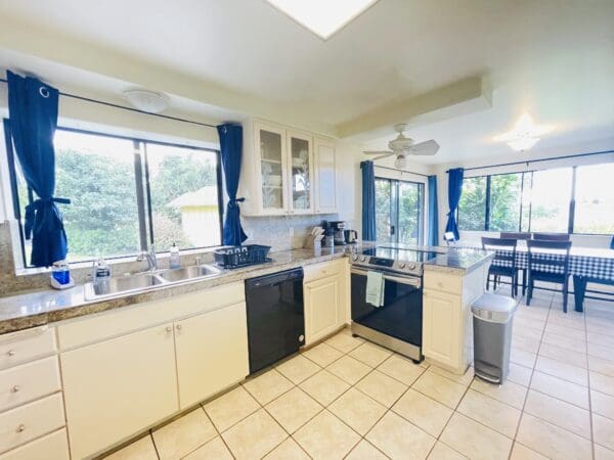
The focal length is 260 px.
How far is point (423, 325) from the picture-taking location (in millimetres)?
2176

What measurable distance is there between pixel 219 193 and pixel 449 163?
5.20 metres

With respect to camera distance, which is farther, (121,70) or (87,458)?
(121,70)

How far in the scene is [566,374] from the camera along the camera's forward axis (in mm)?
2035

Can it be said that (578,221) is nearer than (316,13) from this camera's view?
No

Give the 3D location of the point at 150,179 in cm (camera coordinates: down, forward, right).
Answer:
(-43, 221, -133)

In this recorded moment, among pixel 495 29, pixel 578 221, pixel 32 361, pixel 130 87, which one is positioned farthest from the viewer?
pixel 578 221

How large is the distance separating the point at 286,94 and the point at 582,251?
4098 mm

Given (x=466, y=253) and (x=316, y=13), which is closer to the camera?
(x=316, y=13)

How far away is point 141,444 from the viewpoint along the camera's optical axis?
1.52m

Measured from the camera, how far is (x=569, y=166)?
14.3 ft

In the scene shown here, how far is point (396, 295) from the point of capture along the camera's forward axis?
2.28 m

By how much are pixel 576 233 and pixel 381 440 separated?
16.9ft

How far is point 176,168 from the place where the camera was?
238cm

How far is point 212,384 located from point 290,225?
170 centimetres

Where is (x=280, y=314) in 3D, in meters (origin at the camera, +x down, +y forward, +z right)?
(0.70, 2.16, -0.22)

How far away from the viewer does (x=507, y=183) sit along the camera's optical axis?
512 centimetres

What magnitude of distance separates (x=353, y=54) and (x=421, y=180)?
4553mm

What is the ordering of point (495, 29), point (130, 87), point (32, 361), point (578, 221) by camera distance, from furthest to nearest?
point (578, 221) → point (130, 87) → point (495, 29) → point (32, 361)

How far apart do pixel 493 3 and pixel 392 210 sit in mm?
3790

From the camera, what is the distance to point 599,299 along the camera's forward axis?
10.5 ft

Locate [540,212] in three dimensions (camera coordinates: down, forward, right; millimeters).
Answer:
(-328, 4754, 4289)

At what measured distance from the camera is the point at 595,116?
2938 millimetres
